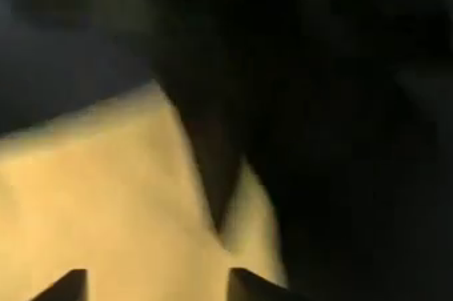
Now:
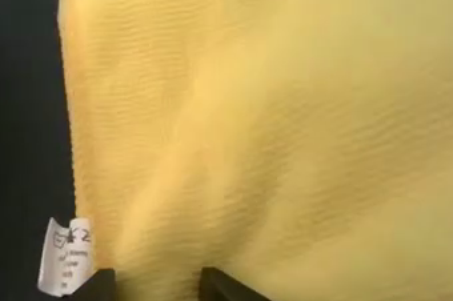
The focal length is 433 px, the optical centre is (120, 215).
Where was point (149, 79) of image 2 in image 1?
[110, 197]
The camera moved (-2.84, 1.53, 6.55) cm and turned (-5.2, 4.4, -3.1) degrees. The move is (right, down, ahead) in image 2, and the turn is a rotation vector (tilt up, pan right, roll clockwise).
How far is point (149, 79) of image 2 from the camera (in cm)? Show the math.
Match in image 1: (110, 197)
Lens distortion: small
With the camera's turn undone = (110, 197) rotated by (5.2, -4.4, 3.1) degrees = (78, 156)
Parallax in y = 156 - 79 = 77 px
Pixels from centre = 156 - 215 = -59 px
Depth = (focal length * move down - pixels from centre * move ahead) / parallax = (433 * 1.53 - (-59) * 6.55) / 77 = (662.49 - (-386.45)) / 77 = 1048.94 / 77 = 13.6 cm
